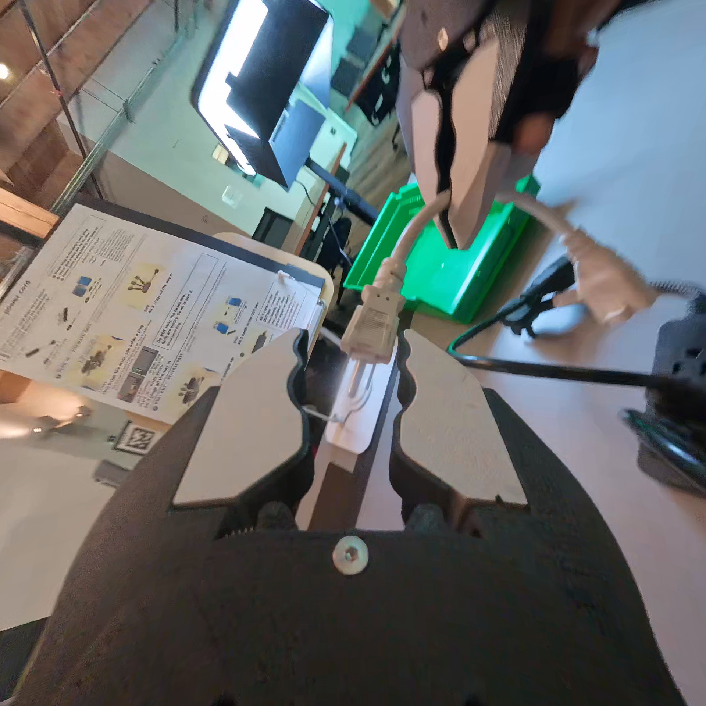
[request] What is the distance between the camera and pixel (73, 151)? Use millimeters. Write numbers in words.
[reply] Four thousand fifty-four millimetres.
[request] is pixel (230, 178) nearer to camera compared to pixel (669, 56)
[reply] No.
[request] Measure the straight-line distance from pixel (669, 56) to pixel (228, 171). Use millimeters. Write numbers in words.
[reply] Five thousand four hundred fifty-five millimetres.
